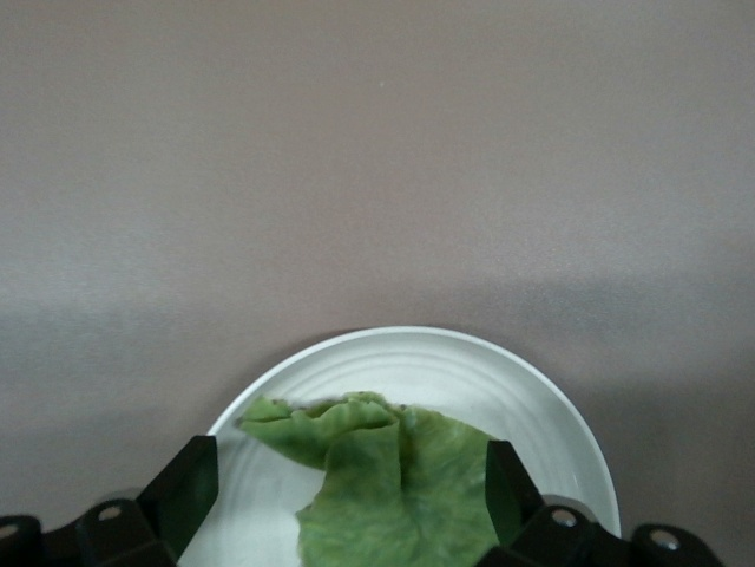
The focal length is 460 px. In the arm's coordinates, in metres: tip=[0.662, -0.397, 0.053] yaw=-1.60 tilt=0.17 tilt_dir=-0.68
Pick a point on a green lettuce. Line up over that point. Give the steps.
Green lettuce: pixel (389, 484)
Spot straight below the gripper: (349, 434)
Error right in the picture: about 0.018 m
Error up in the picture: about -0.023 m
Picture right, in the arm's axes = (cos(yaw), sin(yaw)) = (cos(-1.60), sin(-1.60)) = (-0.029, -1.000)
Picture up, in the arm's axes = (-sin(yaw), cos(yaw)) = (1.000, -0.029)
Move = error right * picture right + error up * picture up = 0.018 * (-0.029, -1.000) + (-0.023) * (1.000, -0.029) = (-0.024, -0.017) m
Target = tip + move = (0.662, -0.397) + (-0.024, -0.017) = (0.638, -0.414) m
Length of the move = sqrt((-0.024)^2 + (-0.017)^2) = 0.029 m
Lined up already (within 0.02 m)? 0.029 >= 0.02, so no
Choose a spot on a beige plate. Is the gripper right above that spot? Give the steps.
Beige plate: pixel (413, 354)
Spot straight below the gripper: (349, 434)
Error right in the picture: about 0.030 m
Error up in the picture: about 0.034 m
Picture right, in the arm's axes = (cos(yaw), sin(yaw)) = (cos(-1.60), sin(-1.60)) = (-0.029, -1.000)
Picture up, in the arm's axes = (-sin(yaw), cos(yaw)) = (1.000, -0.029)
Move = error right * picture right + error up * picture up = 0.030 * (-0.029, -1.000) + 0.034 * (1.000, -0.029) = (0.033, -0.031) m
Target = tip + move = (0.662, -0.397) + (0.033, -0.031) = (0.695, -0.428) m
Length of the move = sqrt(0.033^2 + (-0.031)^2) = 0.045 m
Lined up (within 0.02 m)? 0.045 >= 0.02, so no
